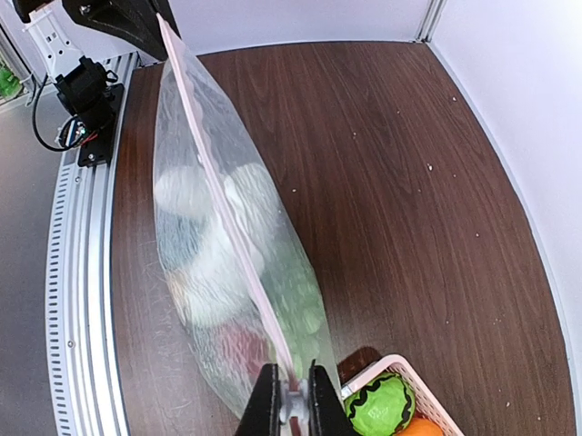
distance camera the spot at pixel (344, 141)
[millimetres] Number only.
496

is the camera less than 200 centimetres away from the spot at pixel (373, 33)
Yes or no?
yes

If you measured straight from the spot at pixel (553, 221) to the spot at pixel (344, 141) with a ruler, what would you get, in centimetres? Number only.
41.5

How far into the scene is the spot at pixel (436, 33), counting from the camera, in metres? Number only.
0.639

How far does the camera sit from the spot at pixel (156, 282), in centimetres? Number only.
38.7

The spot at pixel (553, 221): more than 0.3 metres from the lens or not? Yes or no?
yes

